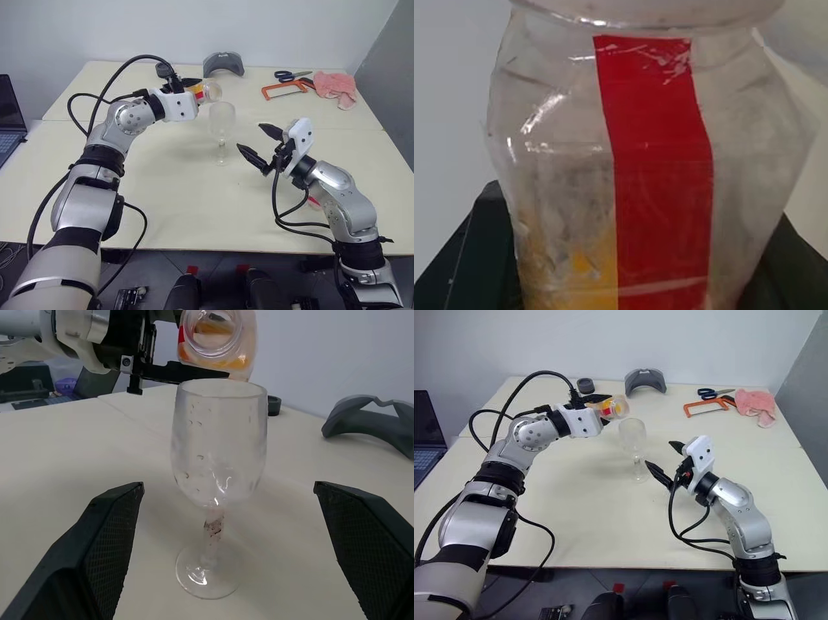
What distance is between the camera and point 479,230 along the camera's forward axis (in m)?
0.068

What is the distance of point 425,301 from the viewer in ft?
0.199

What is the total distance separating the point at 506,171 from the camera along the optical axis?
6.1 cm

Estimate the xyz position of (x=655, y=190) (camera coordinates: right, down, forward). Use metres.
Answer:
(0.004, 0.004, 0.057)

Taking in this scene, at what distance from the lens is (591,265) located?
0.208ft

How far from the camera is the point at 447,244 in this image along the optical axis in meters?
0.067

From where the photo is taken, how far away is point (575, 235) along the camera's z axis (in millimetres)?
62

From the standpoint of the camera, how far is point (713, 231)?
0.062m

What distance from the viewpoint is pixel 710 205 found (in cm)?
6.0

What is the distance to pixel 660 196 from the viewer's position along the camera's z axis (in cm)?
5.7
